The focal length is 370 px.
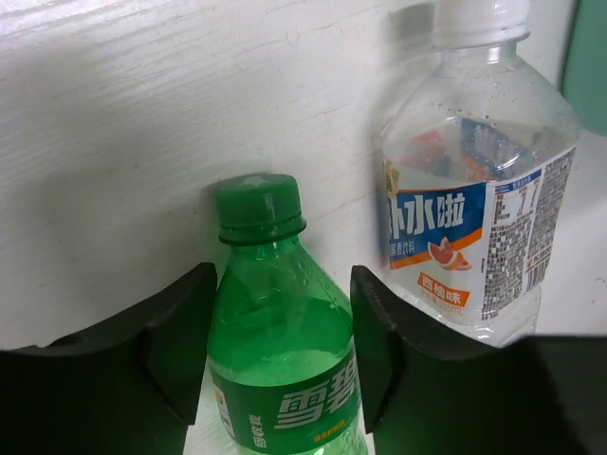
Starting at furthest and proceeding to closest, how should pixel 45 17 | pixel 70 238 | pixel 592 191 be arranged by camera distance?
1. pixel 592 191
2. pixel 70 238
3. pixel 45 17

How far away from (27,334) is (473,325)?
176 mm

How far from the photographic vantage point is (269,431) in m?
0.130

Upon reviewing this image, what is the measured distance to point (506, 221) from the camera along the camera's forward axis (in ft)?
0.449

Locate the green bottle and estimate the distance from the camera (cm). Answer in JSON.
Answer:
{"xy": [280, 322], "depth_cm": 12.6}

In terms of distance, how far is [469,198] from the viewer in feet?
0.438

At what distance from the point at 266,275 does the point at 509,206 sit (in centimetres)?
9.1

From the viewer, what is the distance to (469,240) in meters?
0.143

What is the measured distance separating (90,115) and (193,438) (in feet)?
0.520

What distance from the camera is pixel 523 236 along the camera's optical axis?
0.147 m

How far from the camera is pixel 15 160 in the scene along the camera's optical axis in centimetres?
10.6

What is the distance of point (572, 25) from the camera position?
0.208 metres

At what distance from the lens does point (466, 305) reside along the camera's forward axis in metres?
0.159

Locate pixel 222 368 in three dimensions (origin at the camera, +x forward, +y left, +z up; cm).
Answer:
(13.0, 2.6, -4.8)

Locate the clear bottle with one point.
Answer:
[474, 143]

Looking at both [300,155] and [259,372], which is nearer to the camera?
[259,372]

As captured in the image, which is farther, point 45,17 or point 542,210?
point 542,210

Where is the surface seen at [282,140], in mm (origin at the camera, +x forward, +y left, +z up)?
(146, 6, 35)

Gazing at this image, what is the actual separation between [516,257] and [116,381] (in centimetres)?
14.9
